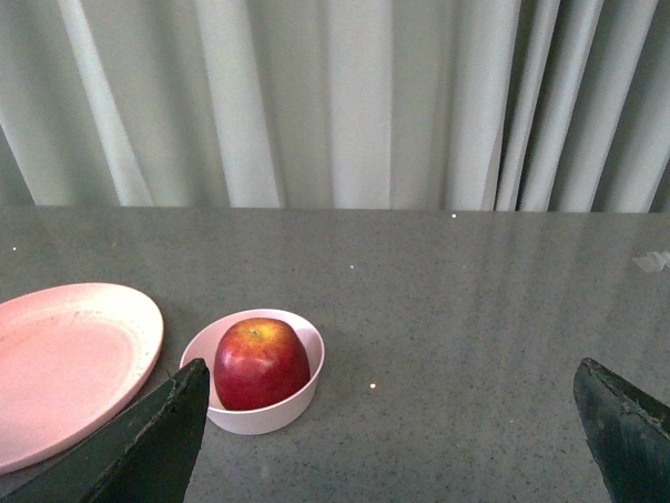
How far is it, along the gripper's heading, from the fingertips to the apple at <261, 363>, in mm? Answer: 183
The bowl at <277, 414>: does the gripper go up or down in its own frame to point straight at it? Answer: down
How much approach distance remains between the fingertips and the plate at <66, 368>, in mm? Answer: 246
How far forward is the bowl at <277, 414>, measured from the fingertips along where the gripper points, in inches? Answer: 6.8
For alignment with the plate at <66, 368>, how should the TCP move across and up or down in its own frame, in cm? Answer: left: 29.1 / down: 22.5
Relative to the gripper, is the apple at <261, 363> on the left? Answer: yep
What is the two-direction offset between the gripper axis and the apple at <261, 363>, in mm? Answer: left: 81 / down: 161
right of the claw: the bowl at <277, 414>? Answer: nope
